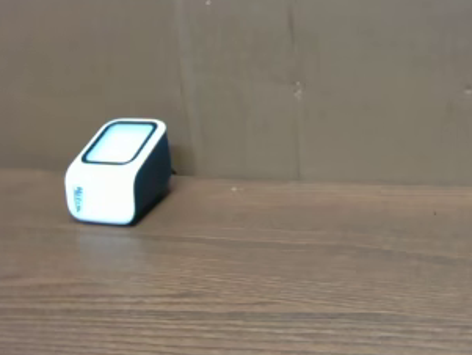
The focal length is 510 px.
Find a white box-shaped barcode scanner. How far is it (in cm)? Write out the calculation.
Pixel: (118, 175)
Edges: (66, 171), (171, 171)
Size in pixels = 171 - 66 = 105 px
True size ≈ 12.1 cm
Distance from the camera = focal length * true size / size in pixels = 510 * 12.1 / 105 = 58.8 cm
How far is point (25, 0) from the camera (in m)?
0.661
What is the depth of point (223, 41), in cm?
60.8
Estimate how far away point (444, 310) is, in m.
0.402
